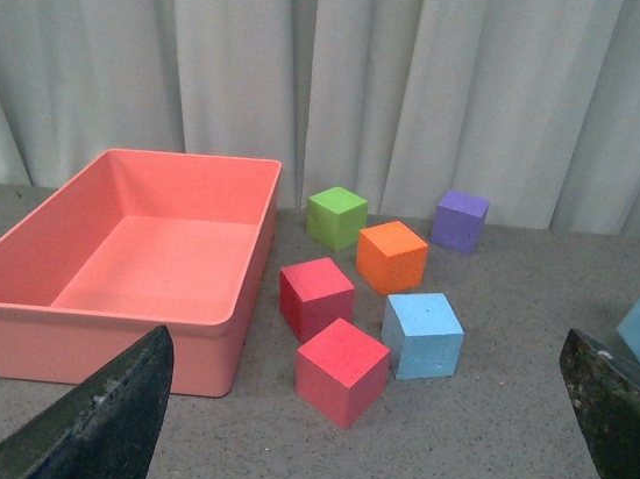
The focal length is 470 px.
[request] In the wrist image, what vertical offset does the red cube near (342,363) have from the end effector's pointing axis?
A) 0.207 metres up
B) 0.207 metres down
[reply] B
[request] What is the forward (approach-axis) distance from the jaw tips to the red cube near (342,363)?
A) 0.146 metres
B) 0.219 metres
[reply] B
